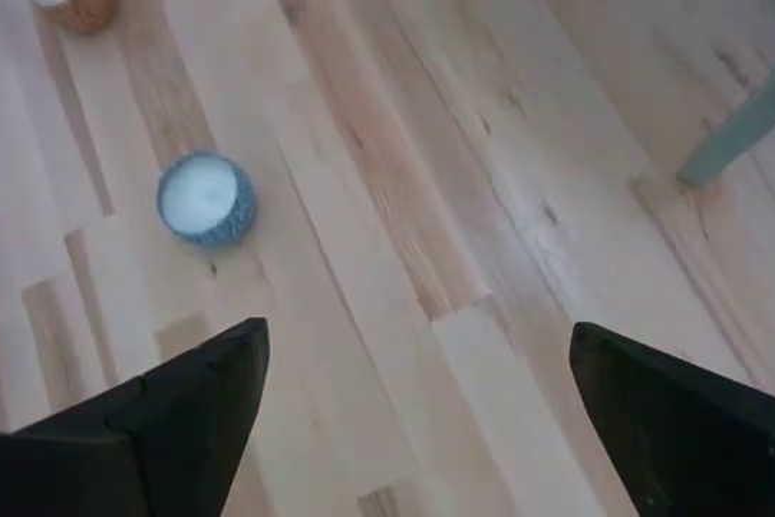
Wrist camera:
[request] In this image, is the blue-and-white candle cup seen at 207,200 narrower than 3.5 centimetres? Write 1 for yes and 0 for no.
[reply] 0
